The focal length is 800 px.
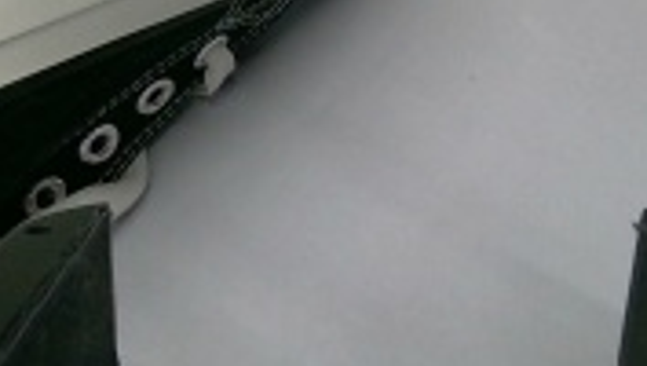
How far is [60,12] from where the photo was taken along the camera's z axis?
0.14 meters

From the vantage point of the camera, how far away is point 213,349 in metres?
0.15

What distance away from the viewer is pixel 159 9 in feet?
0.48

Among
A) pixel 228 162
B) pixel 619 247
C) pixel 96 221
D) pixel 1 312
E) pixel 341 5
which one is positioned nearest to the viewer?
pixel 1 312

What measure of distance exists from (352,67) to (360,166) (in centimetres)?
3.2

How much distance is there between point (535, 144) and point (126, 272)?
0.301ft

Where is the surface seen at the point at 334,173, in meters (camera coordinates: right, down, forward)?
(0.002, -0.002, 0.176)

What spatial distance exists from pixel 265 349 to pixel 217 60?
0.220 feet

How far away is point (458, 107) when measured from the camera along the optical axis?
7.21 inches

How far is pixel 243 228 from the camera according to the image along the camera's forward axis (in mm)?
169

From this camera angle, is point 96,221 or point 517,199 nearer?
point 96,221

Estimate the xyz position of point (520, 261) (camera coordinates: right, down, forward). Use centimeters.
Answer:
(3.8, 1.5, 15.6)

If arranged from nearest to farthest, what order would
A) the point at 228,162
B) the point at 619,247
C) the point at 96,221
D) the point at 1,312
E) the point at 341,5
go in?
the point at 1,312 → the point at 96,221 → the point at 619,247 → the point at 228,162 → the point at 341,5

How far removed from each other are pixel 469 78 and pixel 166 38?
0.236 ft

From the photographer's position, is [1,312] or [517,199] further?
[517,199]

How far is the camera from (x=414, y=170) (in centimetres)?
17.4

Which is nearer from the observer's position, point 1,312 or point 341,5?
point 1,312

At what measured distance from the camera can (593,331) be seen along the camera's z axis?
0.14 metres

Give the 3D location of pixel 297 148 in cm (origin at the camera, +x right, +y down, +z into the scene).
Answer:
(-0.6, -0.8, 18.2)

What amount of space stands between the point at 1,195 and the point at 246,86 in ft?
0.23

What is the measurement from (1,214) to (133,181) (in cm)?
3.2

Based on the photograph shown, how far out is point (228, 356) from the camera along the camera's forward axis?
0.494 feet

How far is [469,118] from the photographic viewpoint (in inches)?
7.13
